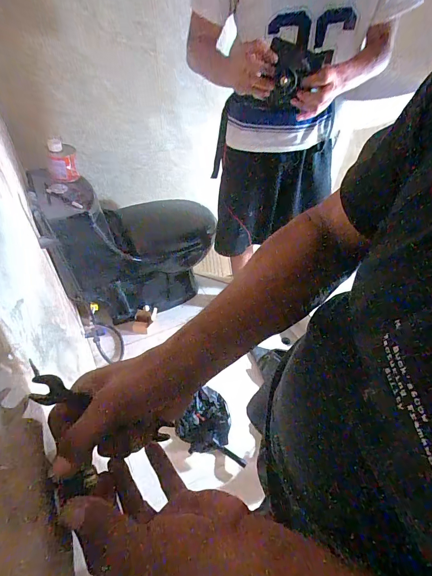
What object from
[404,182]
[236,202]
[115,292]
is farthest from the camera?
[115,292]

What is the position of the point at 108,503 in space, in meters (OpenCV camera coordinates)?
(-0.097, 0.194, 0.292)

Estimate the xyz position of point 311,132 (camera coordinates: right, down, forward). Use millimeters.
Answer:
(275, -449, 937)

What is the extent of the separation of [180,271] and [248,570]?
1226 millimetres

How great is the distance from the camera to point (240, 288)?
36.2 cm

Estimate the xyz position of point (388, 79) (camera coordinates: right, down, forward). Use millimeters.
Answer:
(593, -717, 1115)

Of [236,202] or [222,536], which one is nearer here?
[222,536]

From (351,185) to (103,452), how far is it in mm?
358

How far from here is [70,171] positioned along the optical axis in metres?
1.085

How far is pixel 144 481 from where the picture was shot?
31.5 cm

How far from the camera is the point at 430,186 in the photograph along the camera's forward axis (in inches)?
12.18

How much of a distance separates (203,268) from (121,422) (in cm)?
138.8

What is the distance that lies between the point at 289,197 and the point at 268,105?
1.116 ft

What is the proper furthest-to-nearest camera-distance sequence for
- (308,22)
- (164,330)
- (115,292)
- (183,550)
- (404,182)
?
(164,330), (115,292), (308,22), (404,182), (183,550)

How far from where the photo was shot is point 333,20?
0.765 meters

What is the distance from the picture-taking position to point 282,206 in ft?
3.762

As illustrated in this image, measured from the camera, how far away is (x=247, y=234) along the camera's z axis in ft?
3.979

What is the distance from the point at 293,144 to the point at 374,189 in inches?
27.67

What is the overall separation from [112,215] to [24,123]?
0.383 metres

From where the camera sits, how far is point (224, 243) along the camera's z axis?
1224 millimetres

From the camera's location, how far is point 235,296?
0.366 m

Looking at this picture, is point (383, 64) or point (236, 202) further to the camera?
point (236, 202)
